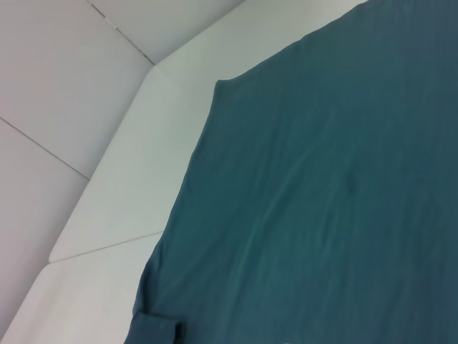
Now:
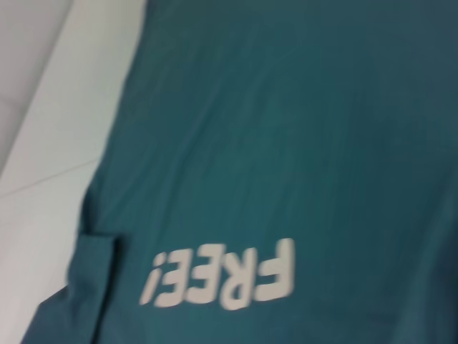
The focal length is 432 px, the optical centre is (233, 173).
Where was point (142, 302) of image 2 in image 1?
out of view
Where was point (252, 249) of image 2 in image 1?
out of view
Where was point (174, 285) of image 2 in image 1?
out of view
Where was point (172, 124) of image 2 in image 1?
[246, 199]
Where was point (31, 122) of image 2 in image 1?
[93, 190]
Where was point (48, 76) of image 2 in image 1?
[114, 146]
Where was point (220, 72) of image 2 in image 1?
[302, 147]
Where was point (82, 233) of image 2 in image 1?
[140, 312]
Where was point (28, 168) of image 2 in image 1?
[85, 237]
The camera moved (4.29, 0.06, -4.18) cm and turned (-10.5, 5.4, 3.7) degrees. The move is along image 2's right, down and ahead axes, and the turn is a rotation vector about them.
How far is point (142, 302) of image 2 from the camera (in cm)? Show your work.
In image 1: out of view, so can't triangulate
Depth ≈ 43.2 cm
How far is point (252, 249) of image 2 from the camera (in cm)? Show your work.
In image 1: out of view, so can't triangulate
Depth ≈ 37.0 cm
